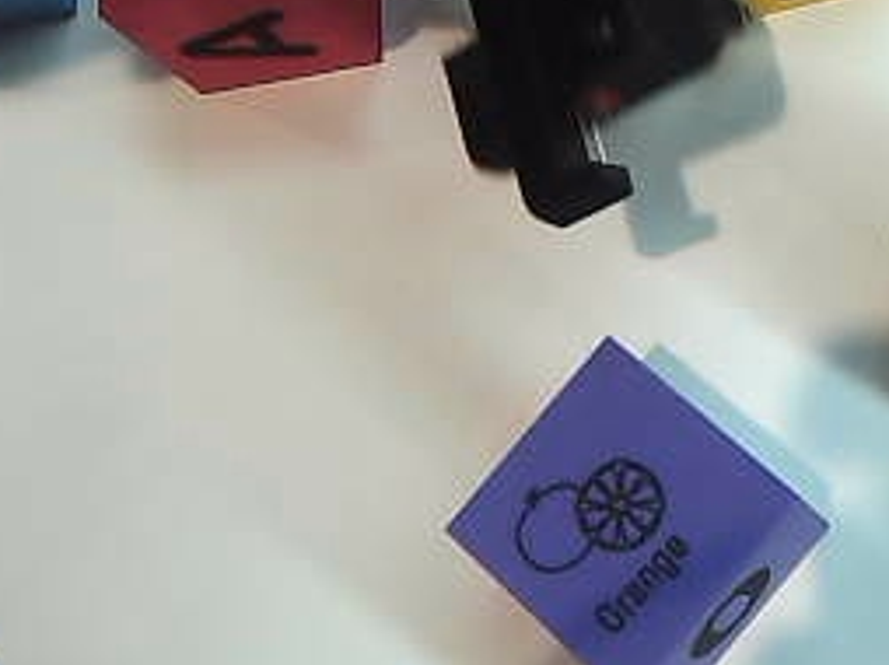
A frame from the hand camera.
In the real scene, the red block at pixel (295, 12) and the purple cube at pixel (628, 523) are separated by 153 mm, point to point.
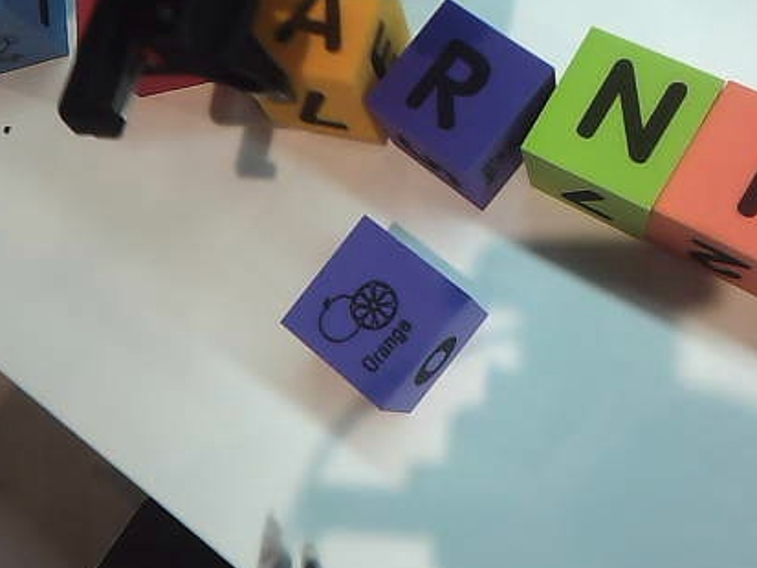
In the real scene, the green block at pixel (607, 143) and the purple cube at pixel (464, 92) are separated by 56 mm, point to point.
